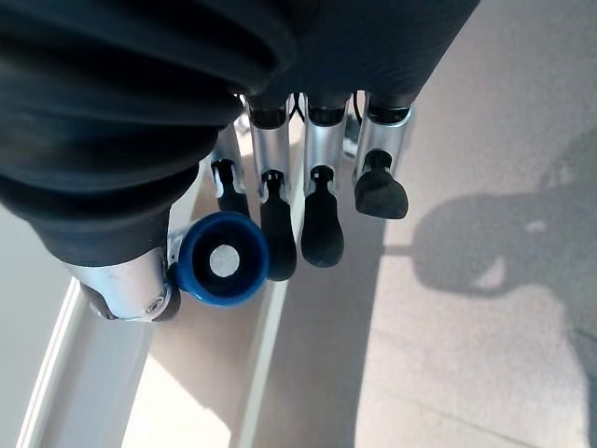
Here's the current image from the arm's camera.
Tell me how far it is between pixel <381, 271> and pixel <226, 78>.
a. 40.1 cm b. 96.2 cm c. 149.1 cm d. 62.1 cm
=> d.
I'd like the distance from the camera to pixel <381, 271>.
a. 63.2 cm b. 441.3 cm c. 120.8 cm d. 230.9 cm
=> a.
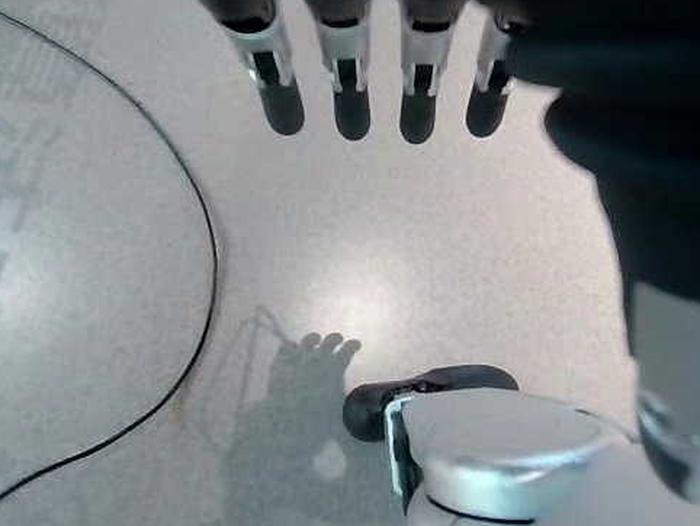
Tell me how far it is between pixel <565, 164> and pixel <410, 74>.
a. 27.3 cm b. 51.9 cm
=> b.
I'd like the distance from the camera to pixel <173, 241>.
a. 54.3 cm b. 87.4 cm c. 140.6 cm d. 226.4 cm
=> a.
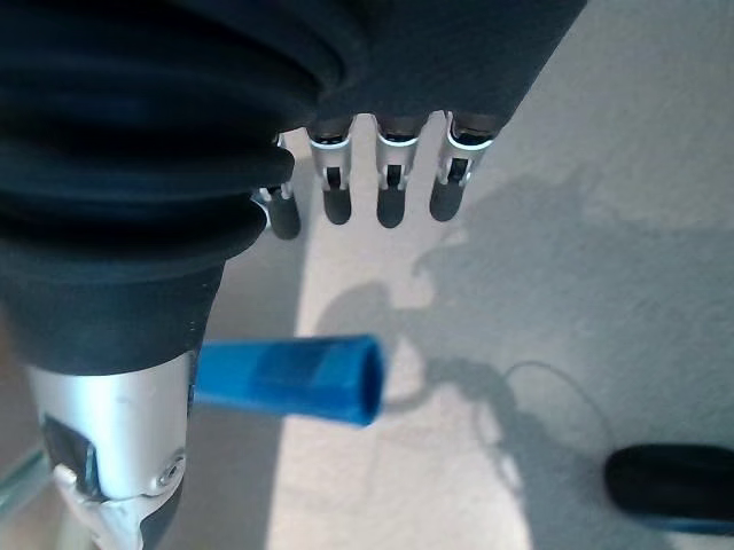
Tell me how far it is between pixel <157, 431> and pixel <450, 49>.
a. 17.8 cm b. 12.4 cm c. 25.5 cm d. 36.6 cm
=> b.
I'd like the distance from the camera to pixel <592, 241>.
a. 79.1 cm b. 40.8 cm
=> b.
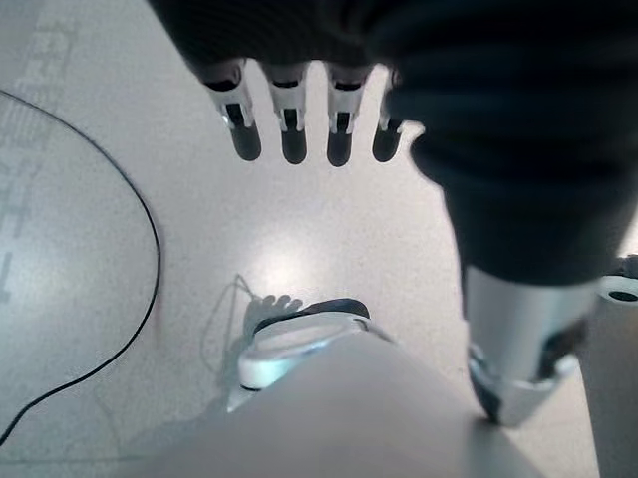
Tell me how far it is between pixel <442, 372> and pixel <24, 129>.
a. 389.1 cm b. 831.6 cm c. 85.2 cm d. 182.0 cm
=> c.
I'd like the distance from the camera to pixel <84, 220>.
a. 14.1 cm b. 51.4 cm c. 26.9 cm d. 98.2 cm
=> b.
